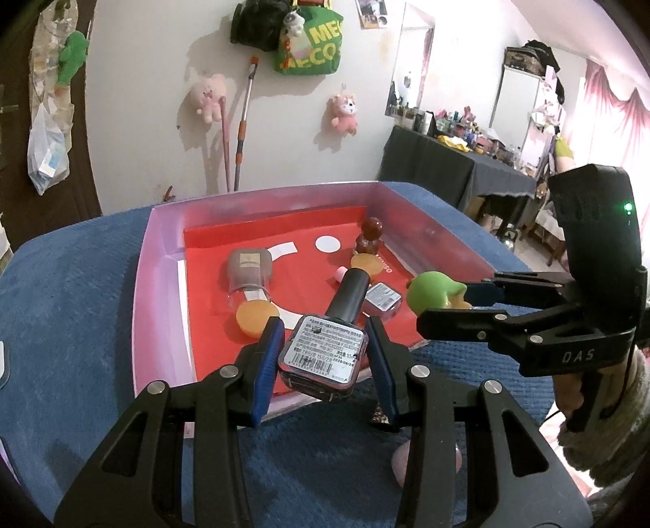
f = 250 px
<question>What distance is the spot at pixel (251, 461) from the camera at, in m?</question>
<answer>0.124 meters</answer>
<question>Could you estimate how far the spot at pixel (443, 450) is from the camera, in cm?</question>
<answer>4.3 centimeters</answer>
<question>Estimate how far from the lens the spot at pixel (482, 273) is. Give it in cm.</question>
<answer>23.2 centimeters</answer>
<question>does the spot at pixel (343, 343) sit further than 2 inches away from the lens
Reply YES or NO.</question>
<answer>YES</answer>
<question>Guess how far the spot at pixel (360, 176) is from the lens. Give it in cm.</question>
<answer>163.2 centimeters</answer>
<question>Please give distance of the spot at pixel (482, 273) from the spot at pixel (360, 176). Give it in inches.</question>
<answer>59.8 inches</answer>
